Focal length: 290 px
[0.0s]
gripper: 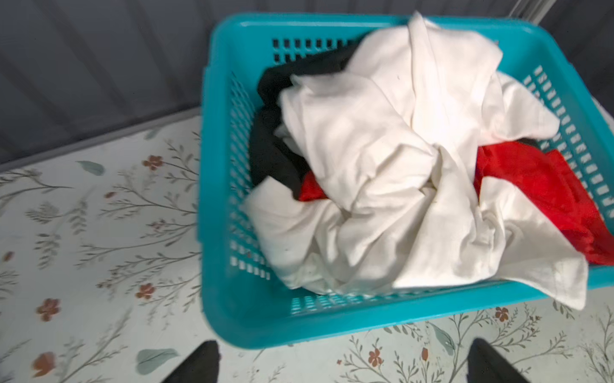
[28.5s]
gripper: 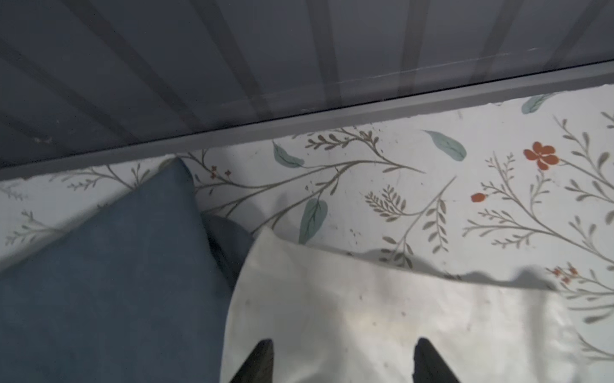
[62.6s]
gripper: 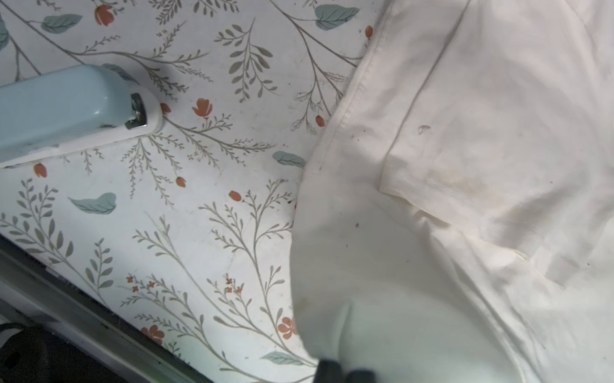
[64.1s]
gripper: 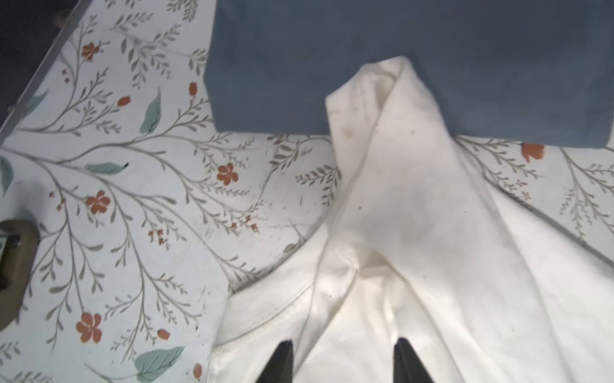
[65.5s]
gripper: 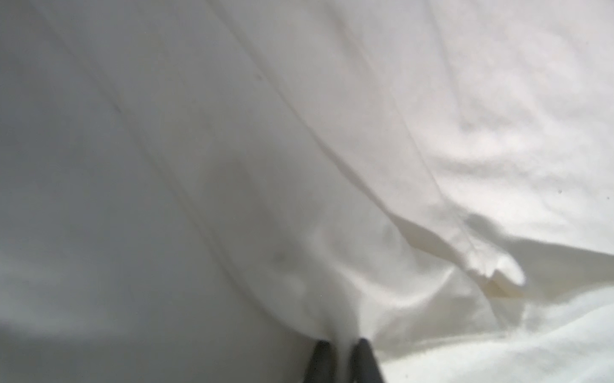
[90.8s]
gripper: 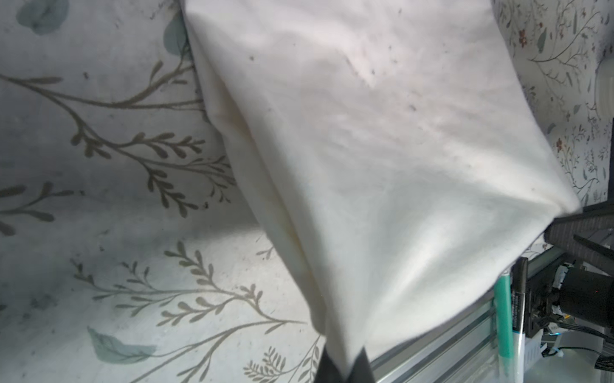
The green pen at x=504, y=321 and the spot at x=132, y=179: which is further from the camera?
the green pen at x=504, y=321
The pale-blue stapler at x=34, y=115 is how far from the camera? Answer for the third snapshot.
approximately 6.4in
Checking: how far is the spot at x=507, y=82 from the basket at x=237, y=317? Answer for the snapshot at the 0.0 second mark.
approximately 13.2in
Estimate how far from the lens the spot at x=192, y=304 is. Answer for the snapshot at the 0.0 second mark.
approximately 10.7in
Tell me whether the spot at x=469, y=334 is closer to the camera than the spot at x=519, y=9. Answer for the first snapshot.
yep
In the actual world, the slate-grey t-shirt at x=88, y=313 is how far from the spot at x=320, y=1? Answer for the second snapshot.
approximately 7.5in
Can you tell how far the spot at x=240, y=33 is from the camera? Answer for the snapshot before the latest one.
approximately 3.3in
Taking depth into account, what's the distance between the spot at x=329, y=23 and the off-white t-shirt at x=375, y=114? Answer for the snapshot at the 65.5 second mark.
approximately 1.2in
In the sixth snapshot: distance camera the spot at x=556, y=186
approximately 6.4in
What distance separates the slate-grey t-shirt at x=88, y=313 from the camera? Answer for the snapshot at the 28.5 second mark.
approximately 6.2in
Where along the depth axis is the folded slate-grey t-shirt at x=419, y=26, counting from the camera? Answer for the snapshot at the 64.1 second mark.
approximately 6.4in
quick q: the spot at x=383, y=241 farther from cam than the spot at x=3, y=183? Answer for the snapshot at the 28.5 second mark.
nope
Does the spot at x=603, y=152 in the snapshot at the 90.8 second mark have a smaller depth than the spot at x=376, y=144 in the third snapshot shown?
nope
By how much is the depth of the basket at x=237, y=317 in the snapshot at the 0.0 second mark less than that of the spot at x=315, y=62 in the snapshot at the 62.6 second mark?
1.2in
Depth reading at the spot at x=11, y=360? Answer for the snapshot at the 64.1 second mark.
approximately 8.2in
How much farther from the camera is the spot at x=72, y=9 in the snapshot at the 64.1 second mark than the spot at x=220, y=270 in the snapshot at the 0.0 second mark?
4.6in
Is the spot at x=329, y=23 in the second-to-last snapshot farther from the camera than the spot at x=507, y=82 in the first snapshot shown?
nope
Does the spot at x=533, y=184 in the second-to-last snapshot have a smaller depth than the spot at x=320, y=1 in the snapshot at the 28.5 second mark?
yep
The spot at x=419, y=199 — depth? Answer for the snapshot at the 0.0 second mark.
approximately 8.5in
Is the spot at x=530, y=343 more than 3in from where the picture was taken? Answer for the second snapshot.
yep
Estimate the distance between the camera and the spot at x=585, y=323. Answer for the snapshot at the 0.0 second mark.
approximately 10.4in
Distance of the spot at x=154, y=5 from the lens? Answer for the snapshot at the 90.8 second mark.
approximately 5.2in
